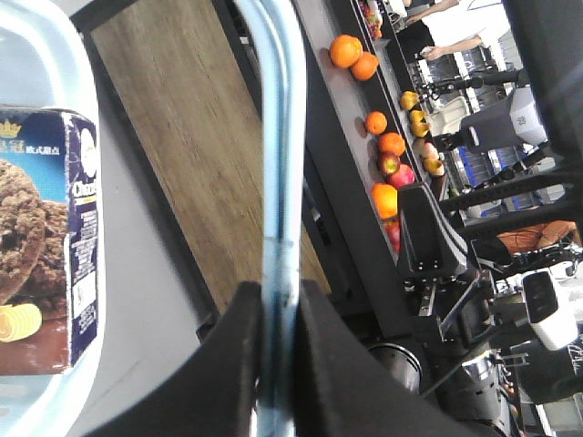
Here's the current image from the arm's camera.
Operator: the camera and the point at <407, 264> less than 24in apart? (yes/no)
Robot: yes
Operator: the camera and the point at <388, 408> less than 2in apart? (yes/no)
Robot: no
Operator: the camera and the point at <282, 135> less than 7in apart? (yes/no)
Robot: yes
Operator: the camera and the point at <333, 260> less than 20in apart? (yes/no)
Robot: no
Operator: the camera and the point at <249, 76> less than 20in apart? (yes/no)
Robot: no
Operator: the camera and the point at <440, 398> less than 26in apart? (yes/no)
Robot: yes
